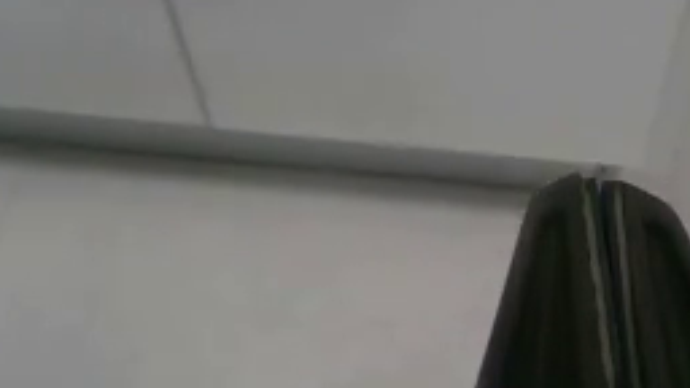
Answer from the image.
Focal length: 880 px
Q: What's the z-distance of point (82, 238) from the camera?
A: 91 centimetres
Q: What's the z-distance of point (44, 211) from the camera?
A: 93 centimetres
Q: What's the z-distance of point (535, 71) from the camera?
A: 73 centimetres
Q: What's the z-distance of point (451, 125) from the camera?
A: 81 centimetres
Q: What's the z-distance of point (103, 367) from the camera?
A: 83 centimetres
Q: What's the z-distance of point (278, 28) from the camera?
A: 75 centimetres
